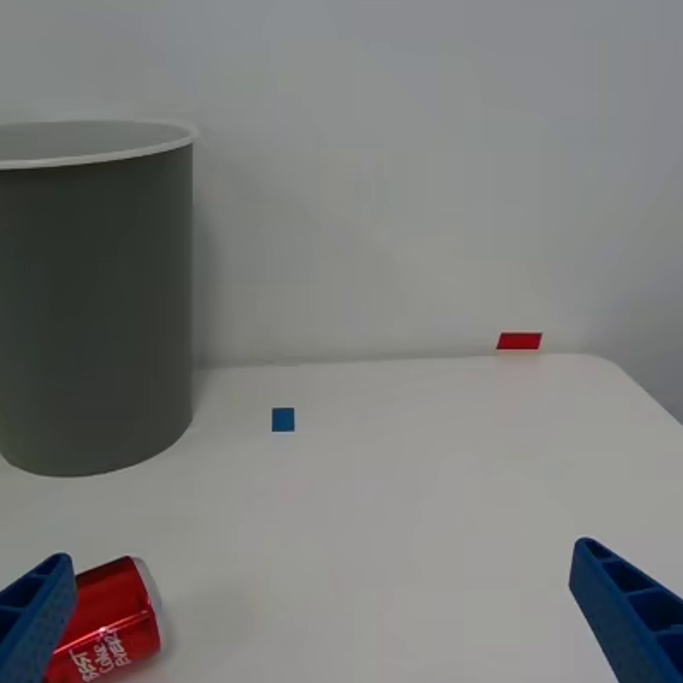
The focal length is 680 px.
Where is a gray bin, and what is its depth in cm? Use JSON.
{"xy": [64, 284], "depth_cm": 41.8}
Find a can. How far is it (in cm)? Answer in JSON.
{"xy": [116, 616], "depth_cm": 32.4}
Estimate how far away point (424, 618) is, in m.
0.377
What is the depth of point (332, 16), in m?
0.527
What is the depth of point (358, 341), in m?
0.671
